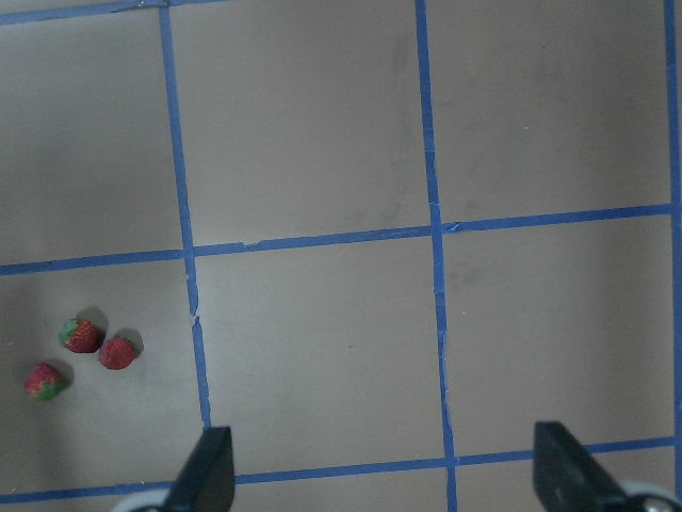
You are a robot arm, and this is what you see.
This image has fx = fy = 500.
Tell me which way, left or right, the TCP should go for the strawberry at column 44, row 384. Left.
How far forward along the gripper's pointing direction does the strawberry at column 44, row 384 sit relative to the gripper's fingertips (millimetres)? About 298 millimetres.
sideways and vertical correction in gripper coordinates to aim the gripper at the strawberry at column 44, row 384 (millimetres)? 300 millimetres to the left, then 95 millimetres down.
